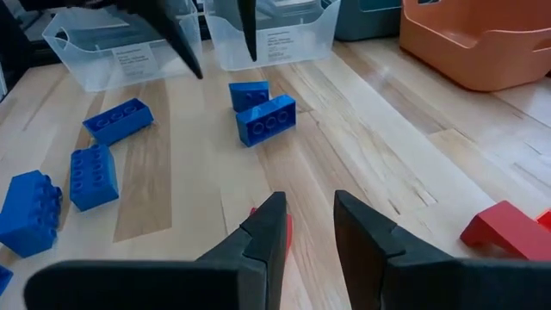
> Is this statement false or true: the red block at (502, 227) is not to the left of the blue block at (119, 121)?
True.
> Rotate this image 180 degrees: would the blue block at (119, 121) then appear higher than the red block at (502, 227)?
No.
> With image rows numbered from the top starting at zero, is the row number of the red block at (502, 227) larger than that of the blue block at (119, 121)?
Yes.
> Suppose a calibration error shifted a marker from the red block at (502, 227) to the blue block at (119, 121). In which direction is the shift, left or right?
Left.
